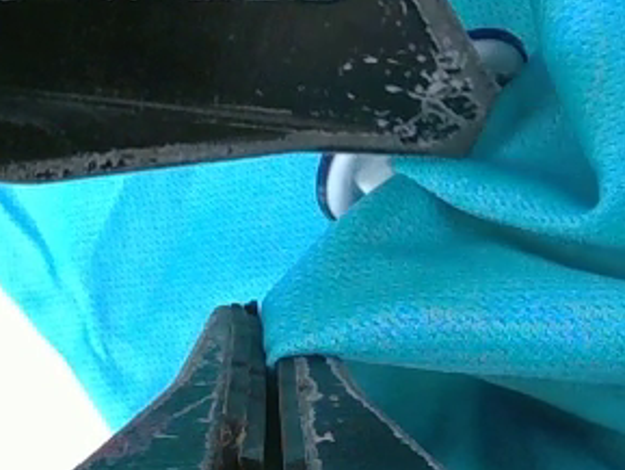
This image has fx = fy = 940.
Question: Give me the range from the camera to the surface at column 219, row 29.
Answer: 4.5 in

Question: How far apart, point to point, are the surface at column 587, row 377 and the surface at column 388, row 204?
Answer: 1.5 in

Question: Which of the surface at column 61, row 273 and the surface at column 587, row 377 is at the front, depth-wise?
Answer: the surface at column 587, row 377

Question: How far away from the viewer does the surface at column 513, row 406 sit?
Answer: 5.7 in

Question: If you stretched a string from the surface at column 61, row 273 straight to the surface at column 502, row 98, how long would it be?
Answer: 5.0 in

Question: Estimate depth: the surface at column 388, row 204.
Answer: 5.4 in

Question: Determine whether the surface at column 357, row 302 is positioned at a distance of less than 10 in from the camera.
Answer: yes

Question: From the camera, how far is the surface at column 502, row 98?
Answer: 5.8 in

